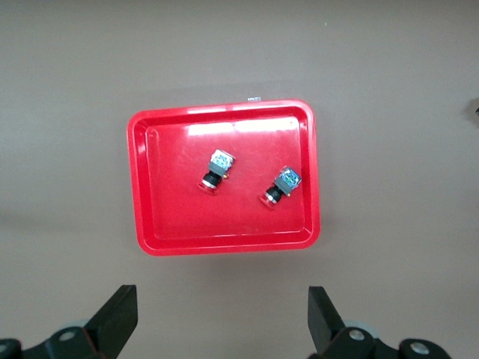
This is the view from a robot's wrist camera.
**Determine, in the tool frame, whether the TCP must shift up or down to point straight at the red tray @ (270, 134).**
up

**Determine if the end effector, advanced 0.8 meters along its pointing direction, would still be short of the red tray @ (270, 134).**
No

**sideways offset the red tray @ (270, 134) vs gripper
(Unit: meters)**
0.062 right

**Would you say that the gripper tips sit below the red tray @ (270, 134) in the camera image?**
Yes

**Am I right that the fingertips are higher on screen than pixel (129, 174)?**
No

